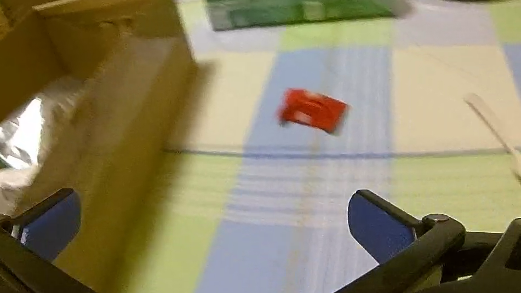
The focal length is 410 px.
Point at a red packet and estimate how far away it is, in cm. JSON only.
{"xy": [311, 111], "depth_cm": 39.6}
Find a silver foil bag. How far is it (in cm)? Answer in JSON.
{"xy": [35, 127], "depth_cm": 40.8}
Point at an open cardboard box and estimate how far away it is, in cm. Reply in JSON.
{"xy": [128, 110], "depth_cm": 36.1}
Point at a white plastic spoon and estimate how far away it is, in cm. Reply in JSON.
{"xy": [514, 149], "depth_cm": 30.0}
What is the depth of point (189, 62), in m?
0.51
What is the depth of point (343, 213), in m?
0.31
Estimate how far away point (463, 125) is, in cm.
34.1
